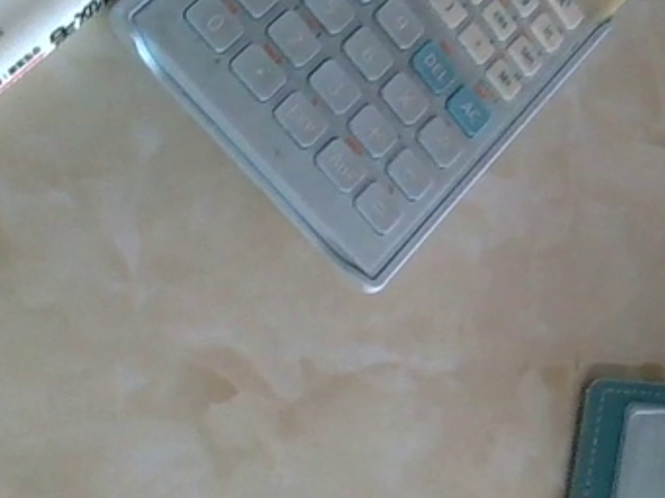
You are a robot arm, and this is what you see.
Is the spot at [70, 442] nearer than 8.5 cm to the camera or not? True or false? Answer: false
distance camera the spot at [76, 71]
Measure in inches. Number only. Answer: 6.2
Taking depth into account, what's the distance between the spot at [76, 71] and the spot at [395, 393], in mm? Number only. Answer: 105
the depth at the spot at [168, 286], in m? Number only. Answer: 0.169
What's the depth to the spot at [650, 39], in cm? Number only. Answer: 21.4
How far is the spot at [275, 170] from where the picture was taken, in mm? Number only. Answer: 160
